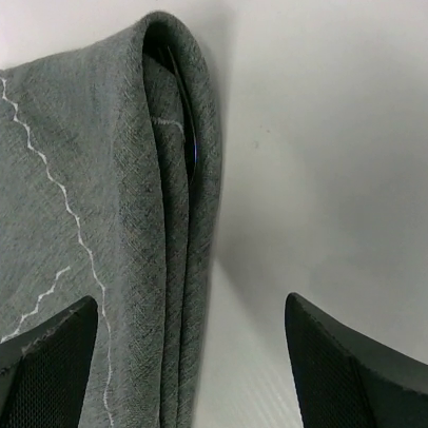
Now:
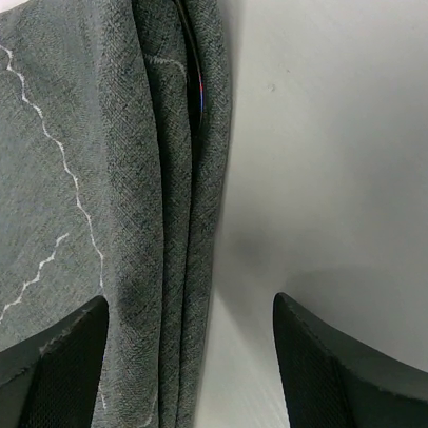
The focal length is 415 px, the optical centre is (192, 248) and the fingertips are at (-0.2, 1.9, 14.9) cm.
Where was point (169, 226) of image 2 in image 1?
[170, 260]
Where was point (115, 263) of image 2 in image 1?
[124, 292]
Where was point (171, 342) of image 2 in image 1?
[171, 362]
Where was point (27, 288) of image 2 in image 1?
[26, 320]
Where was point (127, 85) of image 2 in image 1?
[138, 143]
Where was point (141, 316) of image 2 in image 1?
[148, 339]
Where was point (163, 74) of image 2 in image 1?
[166, 133]
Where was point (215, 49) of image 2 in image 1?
[208, 112]
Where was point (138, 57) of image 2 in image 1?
[147, 120]
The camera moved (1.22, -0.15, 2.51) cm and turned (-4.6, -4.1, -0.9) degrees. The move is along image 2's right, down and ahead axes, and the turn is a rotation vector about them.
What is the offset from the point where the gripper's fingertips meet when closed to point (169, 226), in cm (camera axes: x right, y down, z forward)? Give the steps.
In image 1: (170, 260)
Lens distortion: small
Corrected for the turn = (170, 260) rotated by (4.6, 4.1, 0.9) degrees = (200, 227)
Disparity in x = 200 − 169 = 31 px
Pixels from centre = 200 − 192 = 8 px
Depth = (focal length × move right − pixels from centre × move ahead) / disparity = (415 × 1.22 − 8 × 2.51) / 31 = (506.3 − 20.08) / 31 = 486.22 / 31 = 15.7 cm
Right of the camera = (x − centre x) × depth / focal length = (169 − 192) × 15.7 / 415 = -0.9 cm
Down from the camera = (y − centre y) × depth / focal length = (226 − 248) × 15.7 / 415 = -0.8 cm
From the fingertips = (right, down, depth) − fingertips = (-0.9, -0.8, 15.7) − (-0.2, 1.9, 14.9) = (-0.7, -2.7, 0.8) cm
Between the fingers? no
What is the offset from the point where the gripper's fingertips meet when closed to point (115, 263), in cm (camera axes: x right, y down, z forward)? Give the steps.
In image 1: (124, 292)
Lens distortion: small
Corrected for the turn = (124, 292) rotated by (4.6, 4.1, 0.9) degrees = (154, 257)
Disparity in x = 154 − 115 = 39 px
Pixels from centre = 154 − 192 = -38 px
Depth = (focal length × move right − pixels from centre × move ahead) / disparity = (415 × 1.22 − (-38) × 2.51) / 39 = (506.3 − (-95.38)) / 39 = 601.68 / 39 = 15.4 cm
Right of the camera = (x − centre x) × depth / focal length = (115 − 192) × 15.4 / 415 = -2.9 cm
Down from the camera = (y − centre y) × depth / focal length = (263 − 248) × 15.4 / 415 = 0.6 cm
From the fingertips = (right, down, depth) − fingertips = (-2.9, 0.6, 15.4) − (-0.2, 1.9, 14.9) = (-2.7, -1.3, 0.5) cm
Between the fingers? maybe
